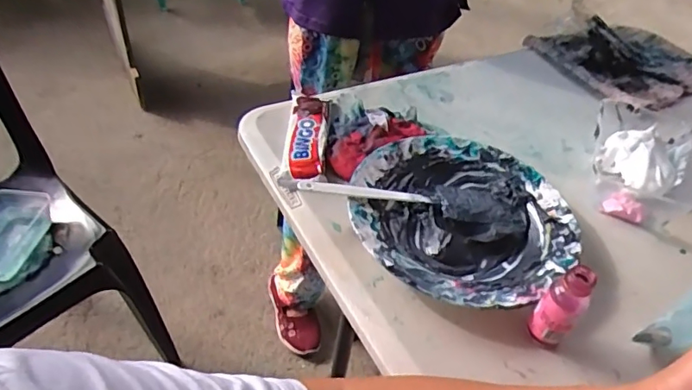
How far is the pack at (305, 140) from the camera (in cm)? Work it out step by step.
Edge pixels: (310, 96), (301, 179)
Actual size ≈ 9.5 cm
Size in the image = √((310 − 301)² + (179 − 96)²) = 83 px
Focal length ≈ 520 px
Distance from the camera = focal length × actual size / size in the image = 520 × 9.5 / 83 = 59.5 cm
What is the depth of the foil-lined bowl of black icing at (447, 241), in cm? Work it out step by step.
Edge pixels: (349, 180), (580, 256)
Actual size ≈ 24.5 cm
Size in the image = √((580 − 349)² + (256 − 180)²) = 243 px
Distance from the camera = focal length × actual size / size in the image = 520 × 24.5 / 243 = 52.4 cm
